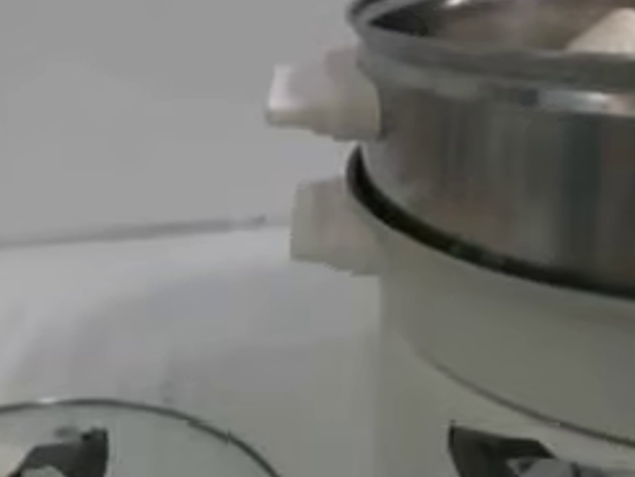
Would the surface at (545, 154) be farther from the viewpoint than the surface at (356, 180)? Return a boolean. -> false
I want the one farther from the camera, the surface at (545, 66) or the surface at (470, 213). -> the surface at (470, 213)
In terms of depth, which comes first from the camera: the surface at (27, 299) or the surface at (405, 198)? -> the surface at (405, 198)
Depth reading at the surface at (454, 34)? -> 44.2 centimeters
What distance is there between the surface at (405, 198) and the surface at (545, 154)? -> 7.3 centimeters
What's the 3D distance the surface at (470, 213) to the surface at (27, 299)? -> 42.8 centimeters
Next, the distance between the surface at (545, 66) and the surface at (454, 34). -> 19.8 centimeters
